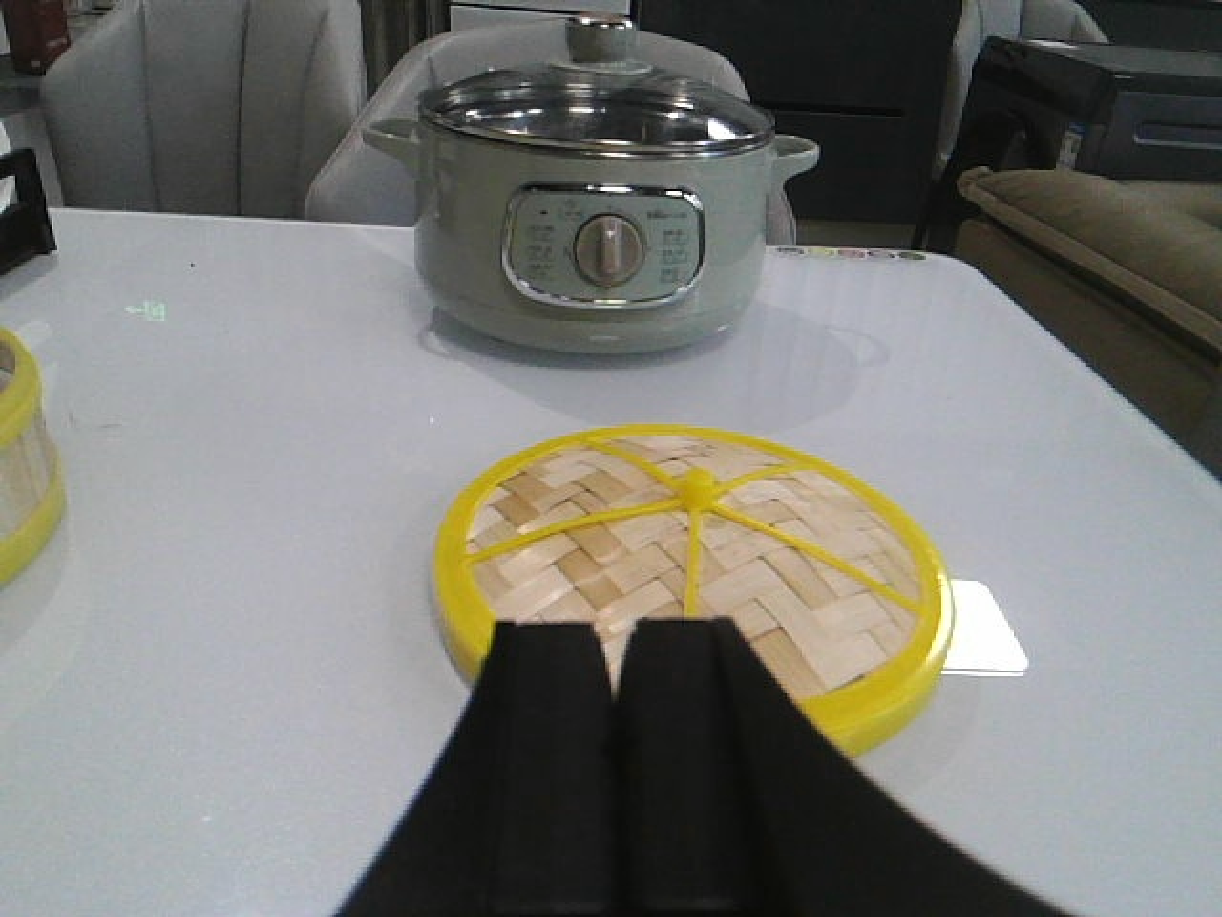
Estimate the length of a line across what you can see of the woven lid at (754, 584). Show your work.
Real size ≈ 21.3 cm
Edge pixels: (443, 522), (950, 624)
Size in pixels = √((950 − 443)² + (624 − 522)²) = 517 px
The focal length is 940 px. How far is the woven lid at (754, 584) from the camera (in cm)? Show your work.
Distance = focal length × real size ÷ size in pixels = 940 × 21.3 ÷ 517 = 38.7 cm
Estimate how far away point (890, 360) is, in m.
0.649
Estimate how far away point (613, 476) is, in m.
0.422
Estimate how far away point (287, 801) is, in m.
0.300
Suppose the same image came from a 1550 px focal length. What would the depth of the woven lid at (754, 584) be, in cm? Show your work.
Distance = focal length × real size ÷ size in pixels = 1550 × 21.3 ÷ 517 = 63.9 cm
